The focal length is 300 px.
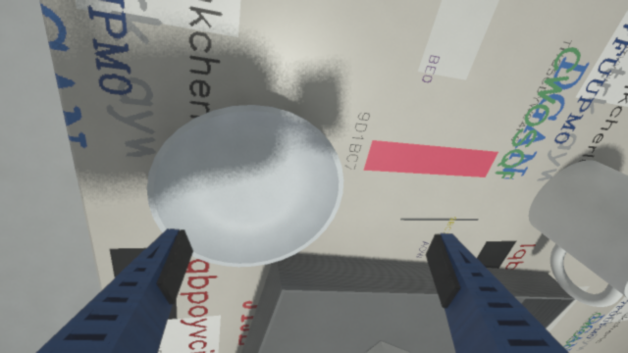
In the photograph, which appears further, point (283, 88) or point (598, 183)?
point (598, 183)

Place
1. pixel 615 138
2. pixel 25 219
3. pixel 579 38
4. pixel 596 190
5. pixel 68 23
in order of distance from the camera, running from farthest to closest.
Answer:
pixel 25 219
pixel 615 138
pixel 596 190
pixel 579 38
pixel 68 23

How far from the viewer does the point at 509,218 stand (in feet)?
0.867

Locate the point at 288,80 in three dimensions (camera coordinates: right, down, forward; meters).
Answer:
(-0.013, -0.051, 0.160)

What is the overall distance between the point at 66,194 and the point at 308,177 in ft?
3.174

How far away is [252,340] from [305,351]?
0.243ft

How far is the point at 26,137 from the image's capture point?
2.486 feet

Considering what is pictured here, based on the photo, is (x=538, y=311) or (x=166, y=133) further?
(x=538, y=311)

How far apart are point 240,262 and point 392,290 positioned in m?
0.113

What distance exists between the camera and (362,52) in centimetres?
16.2

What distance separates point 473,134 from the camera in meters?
0.208

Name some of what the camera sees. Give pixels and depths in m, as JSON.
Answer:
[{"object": "mug", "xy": [587, 226], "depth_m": 0.220}, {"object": "bowl", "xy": [246, 184], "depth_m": 0.182}]

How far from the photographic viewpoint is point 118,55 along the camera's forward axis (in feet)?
0.450

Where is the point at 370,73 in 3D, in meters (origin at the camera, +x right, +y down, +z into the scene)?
(0.032, -0.058, 0.169)

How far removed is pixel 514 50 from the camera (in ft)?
0.599

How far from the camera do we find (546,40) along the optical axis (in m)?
0.184

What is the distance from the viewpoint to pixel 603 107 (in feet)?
0.733

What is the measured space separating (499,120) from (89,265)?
1.212 meters
